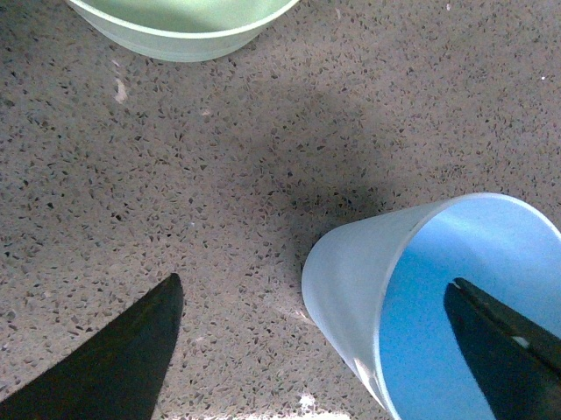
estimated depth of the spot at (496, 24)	219 mm
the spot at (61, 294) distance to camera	139 mm
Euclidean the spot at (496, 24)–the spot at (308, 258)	196 mm
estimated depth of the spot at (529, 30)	227 mm
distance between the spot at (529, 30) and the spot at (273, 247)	223 mm
